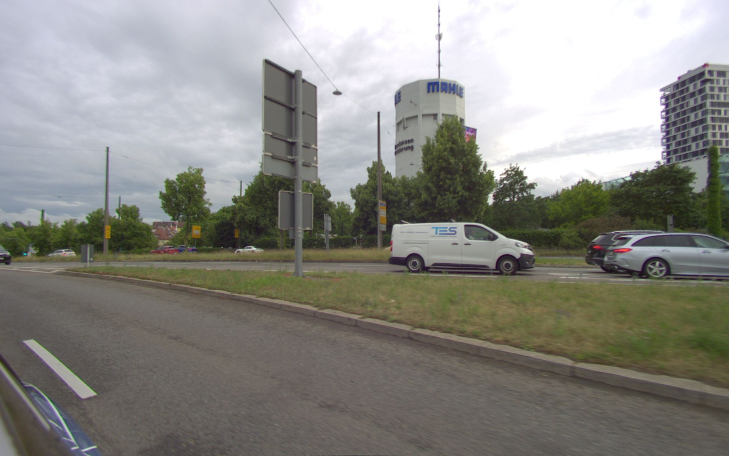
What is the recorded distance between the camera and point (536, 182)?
4957 cm

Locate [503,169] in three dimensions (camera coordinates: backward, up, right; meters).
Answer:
(-51.30, 7.55, 19.55)

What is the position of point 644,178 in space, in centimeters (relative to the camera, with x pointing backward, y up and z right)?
(-5472, 682, 4128)

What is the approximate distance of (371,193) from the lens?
52.7 metres

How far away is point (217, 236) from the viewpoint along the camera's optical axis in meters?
60.9

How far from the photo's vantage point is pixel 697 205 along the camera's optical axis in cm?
5443

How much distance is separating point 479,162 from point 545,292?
21.5 m

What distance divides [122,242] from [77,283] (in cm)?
6656

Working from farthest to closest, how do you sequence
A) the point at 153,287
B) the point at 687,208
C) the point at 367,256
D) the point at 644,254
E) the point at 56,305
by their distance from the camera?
the point at 687,208 → the point at 367,256 → the point at 644,254 → the point at 153,287 → the point at 56,305

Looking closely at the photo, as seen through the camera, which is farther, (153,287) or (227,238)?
(227,238)

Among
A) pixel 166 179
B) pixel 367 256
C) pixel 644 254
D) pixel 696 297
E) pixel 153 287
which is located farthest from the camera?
pixel 166 179

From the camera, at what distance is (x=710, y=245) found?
11.2m

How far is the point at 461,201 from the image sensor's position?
26.8 metres

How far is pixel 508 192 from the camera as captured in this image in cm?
5044

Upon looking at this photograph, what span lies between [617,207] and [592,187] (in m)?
13.6

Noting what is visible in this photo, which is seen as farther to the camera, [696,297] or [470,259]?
[470,259]

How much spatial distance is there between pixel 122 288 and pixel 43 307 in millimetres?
2673

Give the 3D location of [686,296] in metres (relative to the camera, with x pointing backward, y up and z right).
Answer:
(-6.02, -1.07, 5.21)

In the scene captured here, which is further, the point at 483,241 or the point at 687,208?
the point at 687,208

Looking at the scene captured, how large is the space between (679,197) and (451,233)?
54.8 metres

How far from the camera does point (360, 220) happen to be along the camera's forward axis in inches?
2082

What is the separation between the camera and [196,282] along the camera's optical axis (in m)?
10.3

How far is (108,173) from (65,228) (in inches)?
2049
